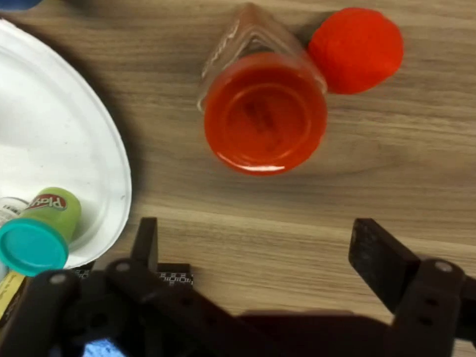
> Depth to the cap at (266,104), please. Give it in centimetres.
12.4 cm
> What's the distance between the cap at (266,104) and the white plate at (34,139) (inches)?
7.9 in
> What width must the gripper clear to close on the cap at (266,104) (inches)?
1.7 in
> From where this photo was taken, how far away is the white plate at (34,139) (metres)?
0.269 m
